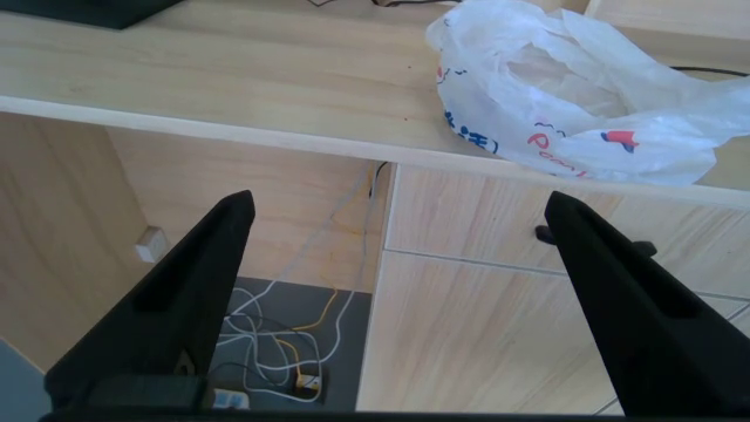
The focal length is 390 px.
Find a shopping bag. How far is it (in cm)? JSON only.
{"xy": [574, 82], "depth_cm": 48.8}
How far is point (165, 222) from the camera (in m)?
1.217
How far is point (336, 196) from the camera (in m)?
1.068
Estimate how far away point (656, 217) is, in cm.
40.2
